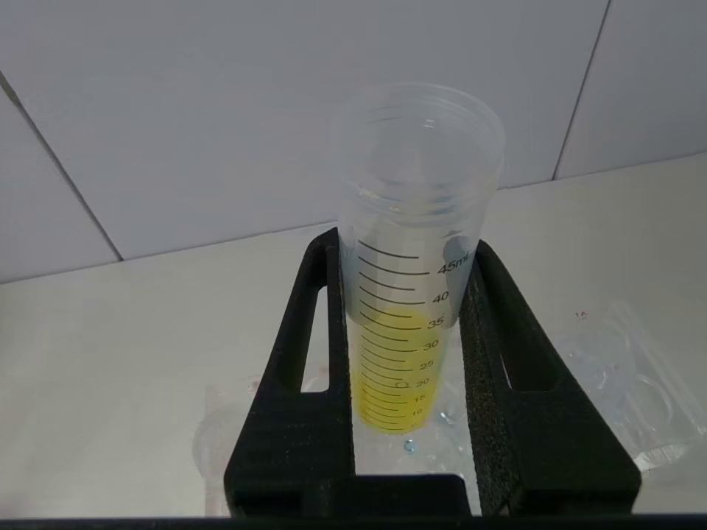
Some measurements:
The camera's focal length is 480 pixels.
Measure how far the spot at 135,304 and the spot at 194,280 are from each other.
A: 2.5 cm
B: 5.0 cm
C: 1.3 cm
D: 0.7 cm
B
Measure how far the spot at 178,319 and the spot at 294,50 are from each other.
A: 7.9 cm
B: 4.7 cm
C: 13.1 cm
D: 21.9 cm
D
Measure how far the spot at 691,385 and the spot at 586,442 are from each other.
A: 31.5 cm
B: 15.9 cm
A
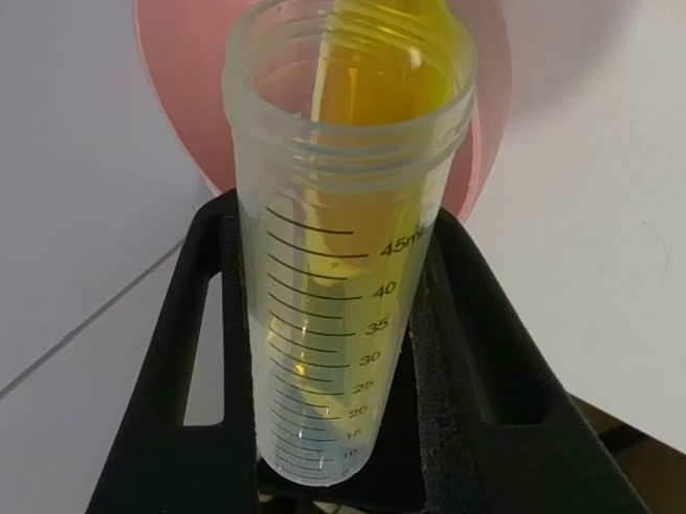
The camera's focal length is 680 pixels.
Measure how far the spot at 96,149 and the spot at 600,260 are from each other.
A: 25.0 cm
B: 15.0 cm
A
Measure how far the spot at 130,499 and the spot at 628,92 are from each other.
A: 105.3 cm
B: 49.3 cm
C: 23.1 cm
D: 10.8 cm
C
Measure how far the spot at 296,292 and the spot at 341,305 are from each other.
0.8 cm
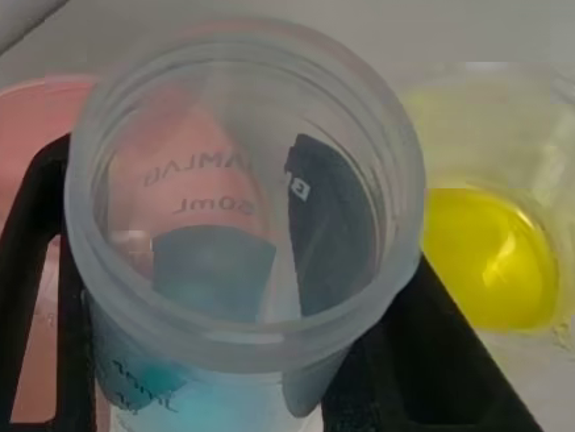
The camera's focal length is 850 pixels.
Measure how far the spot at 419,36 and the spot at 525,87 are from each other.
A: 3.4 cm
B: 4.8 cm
B
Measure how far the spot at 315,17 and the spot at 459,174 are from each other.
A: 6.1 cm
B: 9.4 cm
B
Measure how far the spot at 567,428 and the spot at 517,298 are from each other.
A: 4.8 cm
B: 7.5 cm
A
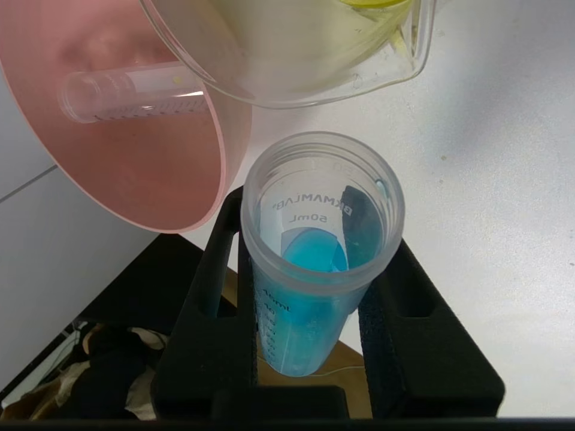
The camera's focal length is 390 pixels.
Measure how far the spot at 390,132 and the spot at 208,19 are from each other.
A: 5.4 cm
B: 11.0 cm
B
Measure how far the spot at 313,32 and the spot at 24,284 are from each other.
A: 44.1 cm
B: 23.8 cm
A
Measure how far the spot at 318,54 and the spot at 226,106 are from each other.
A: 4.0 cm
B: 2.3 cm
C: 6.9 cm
C
